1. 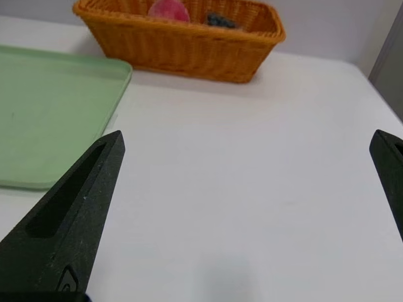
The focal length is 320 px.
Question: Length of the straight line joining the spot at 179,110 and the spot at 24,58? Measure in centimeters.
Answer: approximately 24.8 cm

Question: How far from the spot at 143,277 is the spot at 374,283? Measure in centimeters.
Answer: approximately 18.0 cm

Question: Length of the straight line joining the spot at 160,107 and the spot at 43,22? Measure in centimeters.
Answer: approximately 34.6 cm

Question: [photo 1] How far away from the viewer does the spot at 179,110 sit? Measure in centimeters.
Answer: approximately 41.4 cm

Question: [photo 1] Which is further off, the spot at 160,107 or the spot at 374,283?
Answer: the spot at 160,107

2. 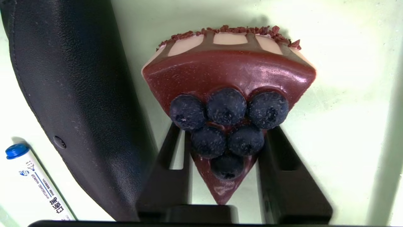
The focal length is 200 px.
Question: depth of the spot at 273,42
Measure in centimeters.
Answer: approximately 8.5 cm

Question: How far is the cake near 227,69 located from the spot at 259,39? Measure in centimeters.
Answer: approximately 2.3 cm

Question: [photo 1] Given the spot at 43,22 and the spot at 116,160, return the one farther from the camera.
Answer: the spot at 43,22

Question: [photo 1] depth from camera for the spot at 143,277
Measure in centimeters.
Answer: approximately 23.2 cm

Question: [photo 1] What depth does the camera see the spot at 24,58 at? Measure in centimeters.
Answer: approximately 47.4 cm

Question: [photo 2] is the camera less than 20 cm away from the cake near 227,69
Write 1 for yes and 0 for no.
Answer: 1

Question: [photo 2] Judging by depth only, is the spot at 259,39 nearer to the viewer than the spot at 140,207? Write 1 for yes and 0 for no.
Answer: 0

